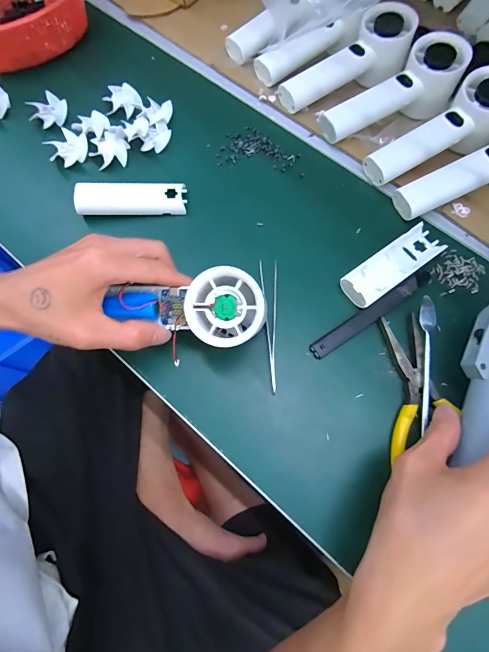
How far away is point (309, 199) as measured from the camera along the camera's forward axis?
1.142 feet

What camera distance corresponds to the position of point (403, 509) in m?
0.204

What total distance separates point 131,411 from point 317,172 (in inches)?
16.30

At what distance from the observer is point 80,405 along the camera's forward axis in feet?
1.634

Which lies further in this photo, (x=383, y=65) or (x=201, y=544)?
(x=201, y=544)

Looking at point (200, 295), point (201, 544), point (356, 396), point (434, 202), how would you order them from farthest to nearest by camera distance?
point (201, 544)
point (434, 202)
point (356, 396)
point (200, 295)

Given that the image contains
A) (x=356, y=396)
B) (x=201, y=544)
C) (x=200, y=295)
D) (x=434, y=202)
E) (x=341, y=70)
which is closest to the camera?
(x=200, y=295)

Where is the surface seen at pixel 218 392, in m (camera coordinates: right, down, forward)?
(-0.022, 0.057, 0.288)

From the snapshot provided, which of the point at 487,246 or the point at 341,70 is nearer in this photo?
the point at 487,246

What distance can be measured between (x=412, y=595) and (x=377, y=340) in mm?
179

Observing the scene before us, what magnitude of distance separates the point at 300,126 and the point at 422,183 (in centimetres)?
14.6

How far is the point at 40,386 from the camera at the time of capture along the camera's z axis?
48.9 centimetres

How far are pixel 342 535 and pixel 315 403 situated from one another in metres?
0.097

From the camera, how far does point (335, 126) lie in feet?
1.128

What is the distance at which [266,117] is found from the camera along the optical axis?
381mm

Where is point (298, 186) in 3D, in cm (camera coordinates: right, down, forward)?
(5.6, -14.7, 35.4)

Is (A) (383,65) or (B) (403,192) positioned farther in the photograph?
(A) (383,65)

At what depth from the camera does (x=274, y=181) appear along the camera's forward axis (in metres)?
0.354

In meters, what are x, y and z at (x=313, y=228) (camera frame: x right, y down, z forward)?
(0.068, -0.097, 0.334)

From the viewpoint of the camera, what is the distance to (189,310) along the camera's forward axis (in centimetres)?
24.6

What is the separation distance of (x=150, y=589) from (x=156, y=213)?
17.64 inches

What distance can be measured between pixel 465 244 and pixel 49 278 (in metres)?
0.366

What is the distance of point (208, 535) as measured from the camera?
0.483 meters
